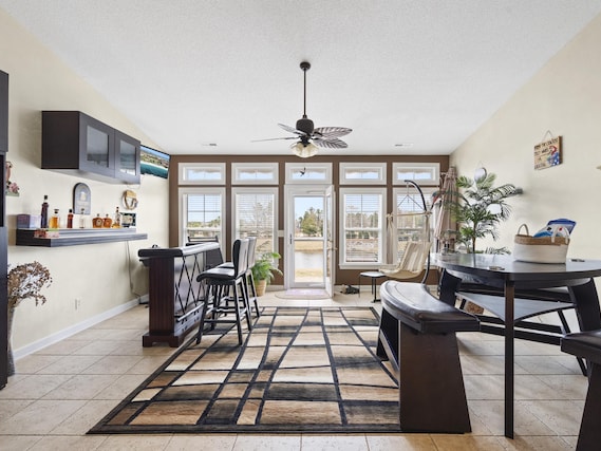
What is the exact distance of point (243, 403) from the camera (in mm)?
2325

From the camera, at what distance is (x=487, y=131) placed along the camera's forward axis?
194 inches

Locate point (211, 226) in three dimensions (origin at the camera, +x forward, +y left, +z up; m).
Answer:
(6.39, 1.62, -0.02)

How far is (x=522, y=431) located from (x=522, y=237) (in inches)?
46.0

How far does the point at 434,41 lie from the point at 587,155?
172 cm

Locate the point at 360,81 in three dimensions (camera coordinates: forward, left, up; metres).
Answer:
(3.98, -0.68, 1.62)

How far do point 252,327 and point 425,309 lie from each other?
238 centimetres

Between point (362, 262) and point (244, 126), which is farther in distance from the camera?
point (362, 262)

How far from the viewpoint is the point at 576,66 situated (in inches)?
128

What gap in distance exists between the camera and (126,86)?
4.10 metres

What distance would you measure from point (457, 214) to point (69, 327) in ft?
15.4

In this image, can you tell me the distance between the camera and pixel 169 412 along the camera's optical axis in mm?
2229

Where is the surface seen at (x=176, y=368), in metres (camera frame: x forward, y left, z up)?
(2.86, 1.01, -1.17)

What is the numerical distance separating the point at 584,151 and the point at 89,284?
5.27m

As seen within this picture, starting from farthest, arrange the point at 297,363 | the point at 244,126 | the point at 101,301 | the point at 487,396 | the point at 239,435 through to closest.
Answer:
the point at 244,126
the point at 101,301
the point at 297,363
the point at 487,396
the point at 239,435

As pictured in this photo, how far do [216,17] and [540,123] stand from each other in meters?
3.47

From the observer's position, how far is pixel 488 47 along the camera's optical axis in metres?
3.36

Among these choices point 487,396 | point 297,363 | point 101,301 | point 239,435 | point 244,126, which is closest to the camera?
point 239,435

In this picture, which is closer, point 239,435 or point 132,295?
point 239,435

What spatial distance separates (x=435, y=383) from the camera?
6.72ft

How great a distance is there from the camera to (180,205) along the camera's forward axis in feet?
20.8

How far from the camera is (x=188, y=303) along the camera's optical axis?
12.4ft
